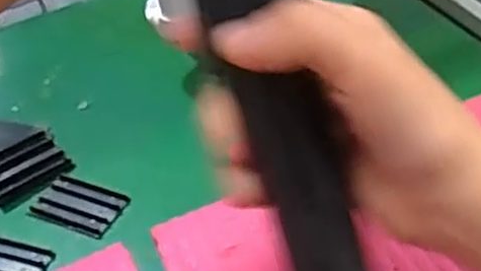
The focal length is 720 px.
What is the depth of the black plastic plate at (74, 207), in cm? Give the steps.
Edges: (41, 191), (118, 218)
True size ~ 5.2 cm
Size in pixels = sqrt((118 - 41)**2 + (218 - 191)**2) = 82 px
Distance from the camera = focal length * true size / size in pixels = 720 * 5.2 / 82 = 45.7 cm
